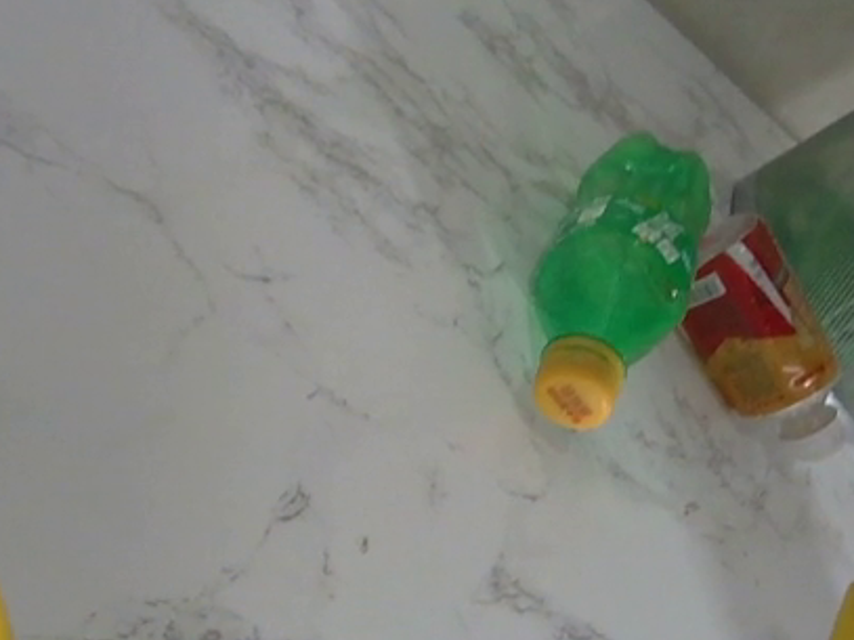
1. Pulling the green bottle at (624, 263) to centre it in the picture: is the trailing edge its right or left side?
right
2. If the gripper needs to retreat from the red-labelled bottle at (754, 311), does it go left or right from the camera's viewpoint?
left
3. If I want to set a napkin beside the red-labelled bottle at (754, 311) on the side facing the green bottle at (624, 263), which side of the red-labelled bottle at (754, 311) is that in the image, right or left?
left
